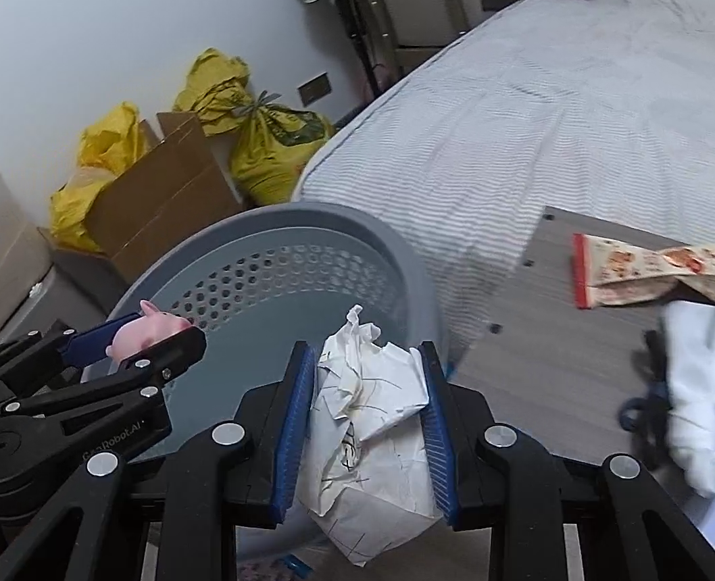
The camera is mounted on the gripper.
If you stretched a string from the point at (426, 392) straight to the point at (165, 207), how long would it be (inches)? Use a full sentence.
Measured in 3D, the distance from the point at (426, 392) to the point at (165, 207) is 39.5 inches.
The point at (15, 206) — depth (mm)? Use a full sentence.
From the lens, the point at (15, 206) is about 680 millimetres away.
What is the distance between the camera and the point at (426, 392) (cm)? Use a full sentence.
The camera sees the point at (426, 392) at a depth of 10.2 centimetres.
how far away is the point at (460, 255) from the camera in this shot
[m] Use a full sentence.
The camera sees the point at (460, 255) at a depth of 0.448 metres.
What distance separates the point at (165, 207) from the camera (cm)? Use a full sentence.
The depth of the point at (165, 207) is 94.4 centimetres.
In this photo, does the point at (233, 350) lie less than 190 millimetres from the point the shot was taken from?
nope
